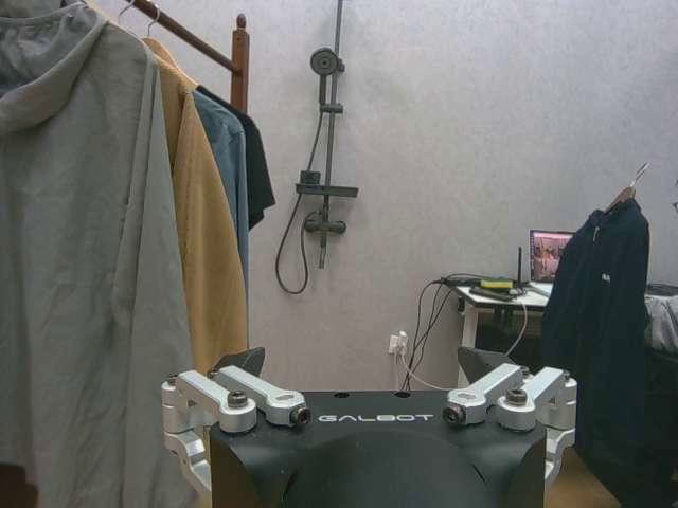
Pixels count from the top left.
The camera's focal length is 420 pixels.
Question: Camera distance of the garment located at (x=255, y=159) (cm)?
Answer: roughly 85.5cm

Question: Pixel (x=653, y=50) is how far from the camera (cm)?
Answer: roughly 190.9cm

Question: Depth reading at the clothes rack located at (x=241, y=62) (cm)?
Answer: roughly 115.9cm

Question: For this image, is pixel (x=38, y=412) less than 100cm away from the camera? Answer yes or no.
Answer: yes

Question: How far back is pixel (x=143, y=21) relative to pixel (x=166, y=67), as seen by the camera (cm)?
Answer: roughly 124.6cm

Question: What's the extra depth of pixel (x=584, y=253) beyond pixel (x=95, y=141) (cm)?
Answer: roughly 69.2cm

